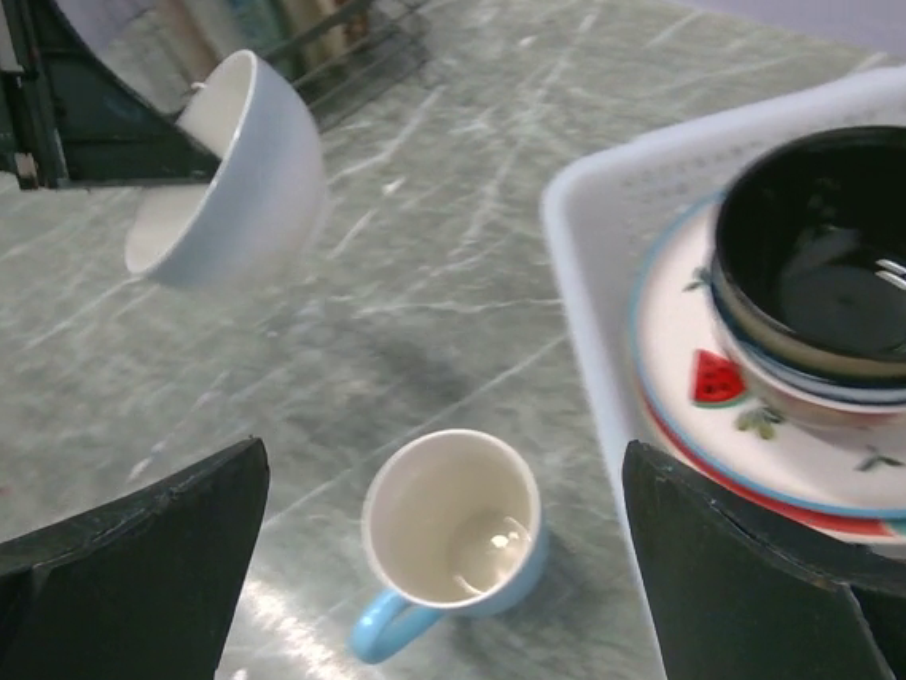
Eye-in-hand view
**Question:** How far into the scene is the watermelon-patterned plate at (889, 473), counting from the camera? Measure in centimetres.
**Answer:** 27.4

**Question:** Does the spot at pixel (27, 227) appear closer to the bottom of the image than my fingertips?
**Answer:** no

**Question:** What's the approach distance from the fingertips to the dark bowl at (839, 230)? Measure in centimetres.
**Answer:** 13.9

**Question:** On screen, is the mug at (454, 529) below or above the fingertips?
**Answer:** below

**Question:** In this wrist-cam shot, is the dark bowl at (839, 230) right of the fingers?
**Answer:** yes

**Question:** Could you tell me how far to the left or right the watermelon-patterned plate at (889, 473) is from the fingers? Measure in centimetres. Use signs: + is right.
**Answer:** 19.3

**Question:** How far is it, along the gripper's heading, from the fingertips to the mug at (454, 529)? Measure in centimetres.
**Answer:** 8.9

